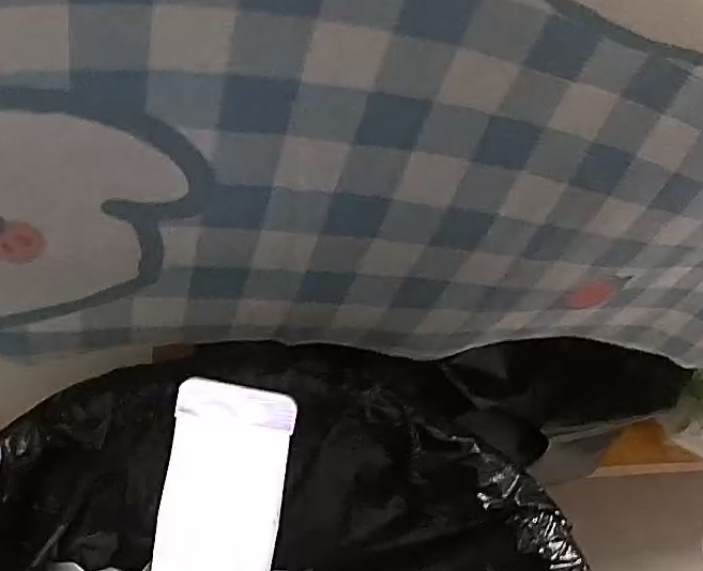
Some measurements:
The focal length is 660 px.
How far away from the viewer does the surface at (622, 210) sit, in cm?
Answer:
18.0 centimeters
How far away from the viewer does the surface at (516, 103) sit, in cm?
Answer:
14.4 centimeters
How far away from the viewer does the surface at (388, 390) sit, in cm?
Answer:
25.4 centimeters
